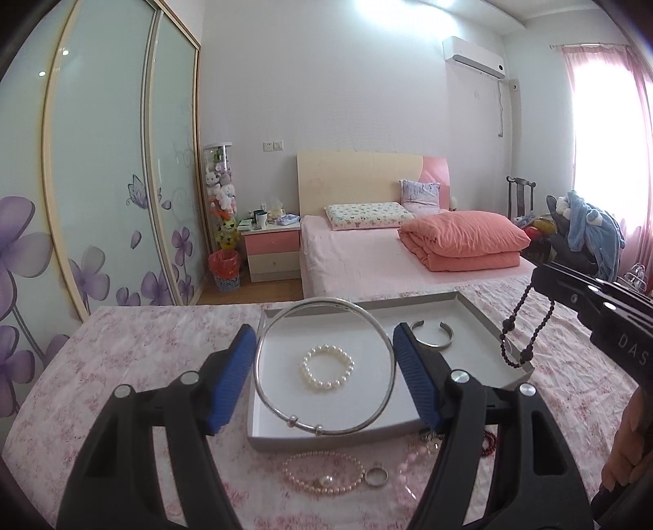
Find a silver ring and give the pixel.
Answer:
(376, 477)

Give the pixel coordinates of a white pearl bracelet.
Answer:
[329,368]

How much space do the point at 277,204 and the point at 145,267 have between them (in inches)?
49.92

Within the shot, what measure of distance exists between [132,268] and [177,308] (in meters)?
0.92

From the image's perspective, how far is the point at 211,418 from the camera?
6.1 centimetres

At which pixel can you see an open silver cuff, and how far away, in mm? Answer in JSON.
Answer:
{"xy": [433, 335], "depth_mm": 337}

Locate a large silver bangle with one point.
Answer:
[269,332]

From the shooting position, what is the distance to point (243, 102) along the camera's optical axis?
5.787 ft

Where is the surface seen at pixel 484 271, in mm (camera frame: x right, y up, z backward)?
(869, -29, -1179)

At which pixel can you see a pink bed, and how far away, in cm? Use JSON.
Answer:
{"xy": [367, 261], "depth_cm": 133.5}

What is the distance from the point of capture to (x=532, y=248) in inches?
69.84

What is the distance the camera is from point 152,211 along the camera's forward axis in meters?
1.20

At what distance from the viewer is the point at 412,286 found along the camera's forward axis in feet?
3.59

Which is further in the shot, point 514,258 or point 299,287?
point 299,287

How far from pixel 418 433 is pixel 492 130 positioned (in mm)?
3198

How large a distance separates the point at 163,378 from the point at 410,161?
2.40m

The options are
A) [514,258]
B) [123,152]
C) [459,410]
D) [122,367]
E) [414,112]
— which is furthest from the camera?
[414,112]

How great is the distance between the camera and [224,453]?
7.05 inches

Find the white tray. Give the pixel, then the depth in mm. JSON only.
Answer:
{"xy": [476, 314], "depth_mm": 339}

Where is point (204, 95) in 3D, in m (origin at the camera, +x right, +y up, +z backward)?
(-1.083, 1.529, -1.661)

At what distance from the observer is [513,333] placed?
0.32m

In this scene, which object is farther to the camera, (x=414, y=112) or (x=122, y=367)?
(x=414, y=112)

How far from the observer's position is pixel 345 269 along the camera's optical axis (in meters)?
1.25
